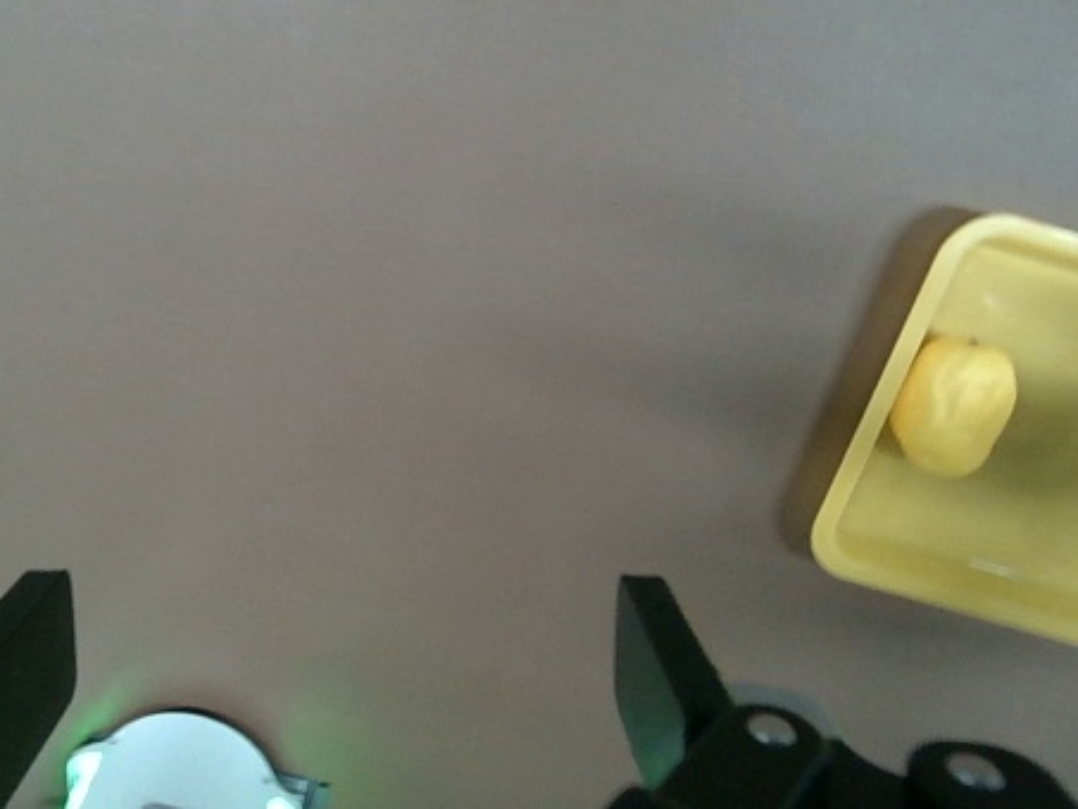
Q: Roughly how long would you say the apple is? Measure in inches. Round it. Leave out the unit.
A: 3
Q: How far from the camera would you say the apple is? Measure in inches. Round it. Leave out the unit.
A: 21
